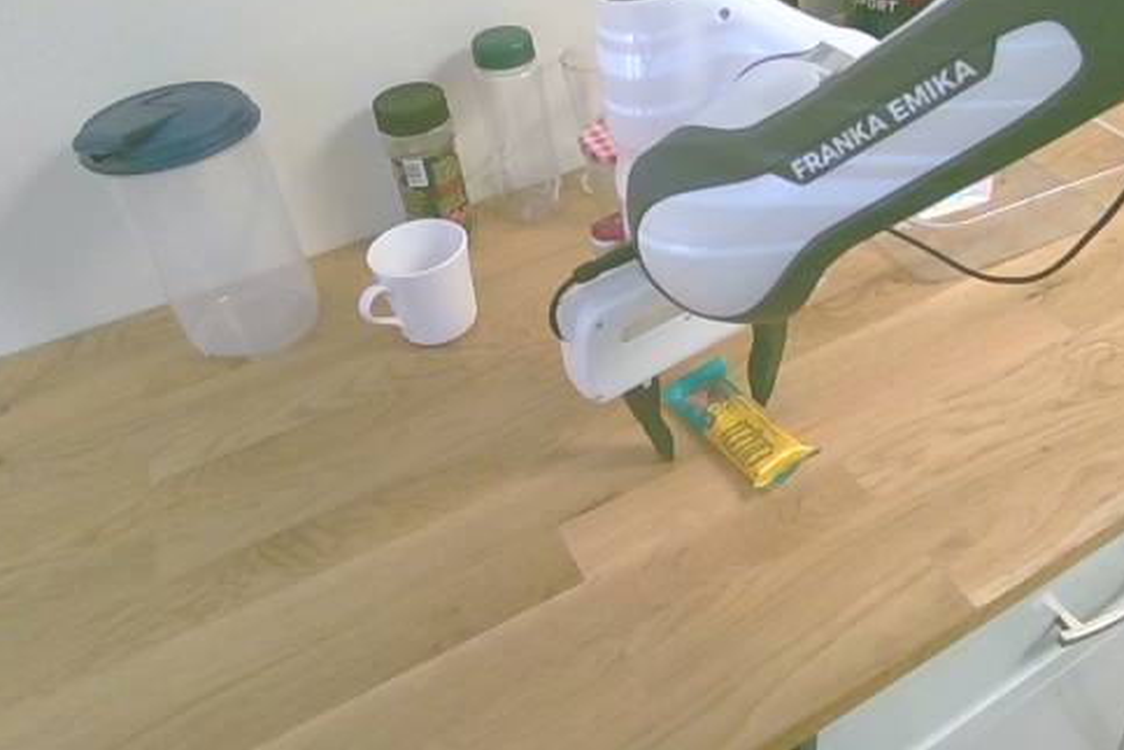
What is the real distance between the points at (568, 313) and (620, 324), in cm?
3.2
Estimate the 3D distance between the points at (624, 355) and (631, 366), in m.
0.012
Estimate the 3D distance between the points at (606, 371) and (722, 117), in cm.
21.8
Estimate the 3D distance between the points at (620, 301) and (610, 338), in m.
0.026
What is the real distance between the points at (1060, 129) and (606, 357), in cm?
32.8
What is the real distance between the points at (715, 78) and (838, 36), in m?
0.066
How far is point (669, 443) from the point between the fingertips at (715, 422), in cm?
5.2
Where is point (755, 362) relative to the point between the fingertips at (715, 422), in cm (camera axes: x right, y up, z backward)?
2.9, 4.7, 0.9
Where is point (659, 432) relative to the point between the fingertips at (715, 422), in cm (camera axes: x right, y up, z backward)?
-4.1, 0.2, 5.0
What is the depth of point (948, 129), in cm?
32.5
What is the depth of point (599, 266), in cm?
54.9
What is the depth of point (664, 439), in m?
0.649
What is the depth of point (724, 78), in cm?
47.5
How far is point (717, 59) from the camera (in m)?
0.468
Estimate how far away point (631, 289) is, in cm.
55.5
